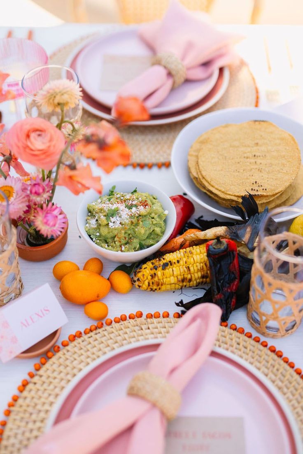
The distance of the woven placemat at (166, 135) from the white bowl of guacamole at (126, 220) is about 10.2 in.
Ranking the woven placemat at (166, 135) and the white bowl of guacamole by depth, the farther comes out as the woven placemat.
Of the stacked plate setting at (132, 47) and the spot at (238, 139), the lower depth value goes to the spot at (238, 139).
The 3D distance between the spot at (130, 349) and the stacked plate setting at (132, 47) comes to 23.8 in.
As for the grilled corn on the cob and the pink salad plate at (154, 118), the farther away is the pink salad plate.
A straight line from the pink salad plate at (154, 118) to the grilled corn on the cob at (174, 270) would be 12.6 in long.
